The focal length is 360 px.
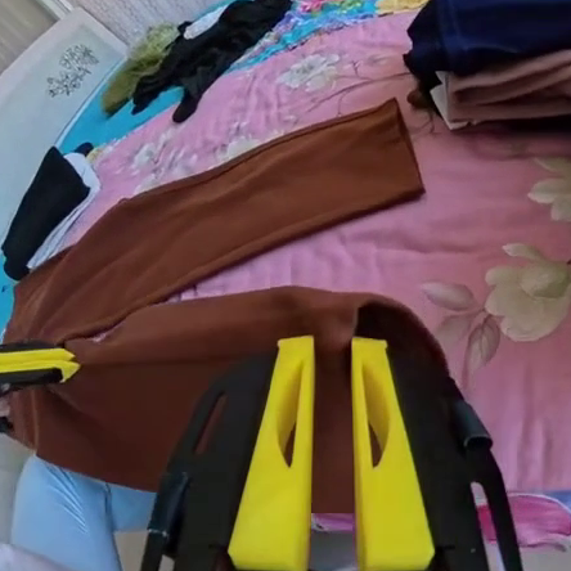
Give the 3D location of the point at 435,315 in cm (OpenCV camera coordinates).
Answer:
(11.3, 2.1, 25.6)

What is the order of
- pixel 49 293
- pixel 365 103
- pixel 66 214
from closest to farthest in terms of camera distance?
1. pixel 365 103
2. pixel 49 293
3. pixel 66 214

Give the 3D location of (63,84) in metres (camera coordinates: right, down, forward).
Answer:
(-0.967, -0.886, 1.300)

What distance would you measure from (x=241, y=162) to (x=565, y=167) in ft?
1.323

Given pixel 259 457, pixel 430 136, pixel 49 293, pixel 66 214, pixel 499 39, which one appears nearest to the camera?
pixel 259 457

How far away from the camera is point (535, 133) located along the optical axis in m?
0.288

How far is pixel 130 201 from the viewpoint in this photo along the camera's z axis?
22.27 inches

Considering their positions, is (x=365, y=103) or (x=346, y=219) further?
(x=365, y=103)

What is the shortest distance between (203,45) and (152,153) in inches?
13.99

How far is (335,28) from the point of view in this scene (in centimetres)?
61.3

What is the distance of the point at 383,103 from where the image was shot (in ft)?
1.340

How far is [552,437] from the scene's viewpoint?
0.579 feet

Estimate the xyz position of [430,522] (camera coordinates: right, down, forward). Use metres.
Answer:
(0.027, 0.045, 0.054)

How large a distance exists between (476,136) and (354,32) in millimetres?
394

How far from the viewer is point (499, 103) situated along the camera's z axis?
11.01 inches

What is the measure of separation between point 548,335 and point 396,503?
0.714 feet

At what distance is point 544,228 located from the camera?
0.242 meters

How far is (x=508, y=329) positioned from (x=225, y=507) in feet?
0.769

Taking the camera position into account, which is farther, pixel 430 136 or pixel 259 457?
pixel 430 136

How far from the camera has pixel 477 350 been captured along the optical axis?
0.228m

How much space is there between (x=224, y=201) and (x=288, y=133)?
0.130 meters

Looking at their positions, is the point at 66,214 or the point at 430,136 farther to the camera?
the point at 66,214

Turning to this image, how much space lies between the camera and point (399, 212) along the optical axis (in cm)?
31.9
